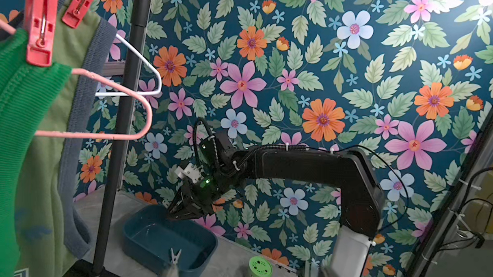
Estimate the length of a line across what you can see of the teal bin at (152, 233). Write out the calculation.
Actual size ≈ 25.5 cm
Edge pixels: (126, 221), (206, 264)
Size in pixels = √((206 − 126)² + (264 − 221)²) = 91 px
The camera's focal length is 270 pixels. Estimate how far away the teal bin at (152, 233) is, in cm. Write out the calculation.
Distance = focal length × actual size / size in pixels = 270 × 25.5 / 91 = 75.7 cm
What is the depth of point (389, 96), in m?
0.73
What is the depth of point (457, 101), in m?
0.69
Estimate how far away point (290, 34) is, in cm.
76.2
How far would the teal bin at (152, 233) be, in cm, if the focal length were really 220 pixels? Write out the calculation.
Distance = focal length × actual size / size in pixels = 220 × 25.5 / 91 = 61.6 cm
